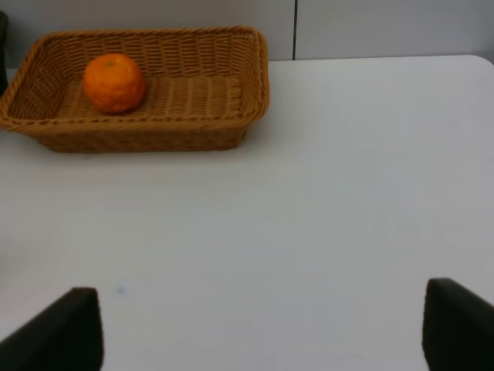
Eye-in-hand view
### Can you see if the tan basket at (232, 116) is left of the fingertips? Yes or no?
Yes.

### What forward distance along the gripper's pointing direction separates the fingertips from the tan basket?
Roughly 15.0 inches ahead of the tips.

